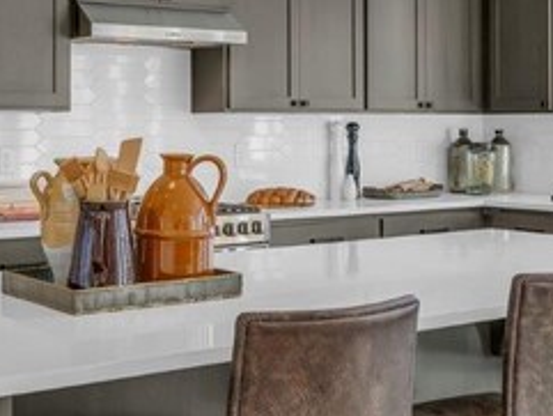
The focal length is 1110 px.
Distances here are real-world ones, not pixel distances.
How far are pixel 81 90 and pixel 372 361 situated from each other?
11.5 ft

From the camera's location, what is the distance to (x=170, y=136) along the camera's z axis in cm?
554

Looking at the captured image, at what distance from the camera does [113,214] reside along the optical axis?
2.39 metres

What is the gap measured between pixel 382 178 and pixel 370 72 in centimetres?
70

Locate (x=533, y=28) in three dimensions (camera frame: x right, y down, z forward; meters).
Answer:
(1.42, -0.99, 6.02)

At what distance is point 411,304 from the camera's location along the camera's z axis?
207cm

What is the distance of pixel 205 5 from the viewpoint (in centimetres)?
514

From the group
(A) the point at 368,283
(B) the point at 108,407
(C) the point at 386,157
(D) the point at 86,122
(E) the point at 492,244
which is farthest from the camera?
(C) the point at 386,157

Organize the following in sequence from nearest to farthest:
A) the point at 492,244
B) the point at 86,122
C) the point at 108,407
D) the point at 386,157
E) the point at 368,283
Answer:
the point at 108,407, the point at 368,283, the point at 492,244, the point at 86,122, the point at 386,157

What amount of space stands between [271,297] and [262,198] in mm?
3051

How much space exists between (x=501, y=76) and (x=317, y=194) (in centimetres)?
127

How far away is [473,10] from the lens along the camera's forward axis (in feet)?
20.8

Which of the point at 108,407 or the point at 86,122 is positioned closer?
the point at 108,407

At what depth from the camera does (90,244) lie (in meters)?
2.39

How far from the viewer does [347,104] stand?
585 cm

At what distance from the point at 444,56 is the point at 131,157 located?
3967 millimetres

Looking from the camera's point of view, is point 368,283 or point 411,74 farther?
point 411,74

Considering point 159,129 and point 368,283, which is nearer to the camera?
point 368,283

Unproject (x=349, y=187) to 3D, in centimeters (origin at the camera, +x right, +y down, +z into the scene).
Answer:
(40, -11, 599)

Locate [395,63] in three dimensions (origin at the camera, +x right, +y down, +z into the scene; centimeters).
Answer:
(65, -79, 602)

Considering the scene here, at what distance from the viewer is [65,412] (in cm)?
226

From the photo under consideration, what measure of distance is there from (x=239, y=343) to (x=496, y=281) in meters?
1.08

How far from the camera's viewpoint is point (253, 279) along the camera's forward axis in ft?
9.32
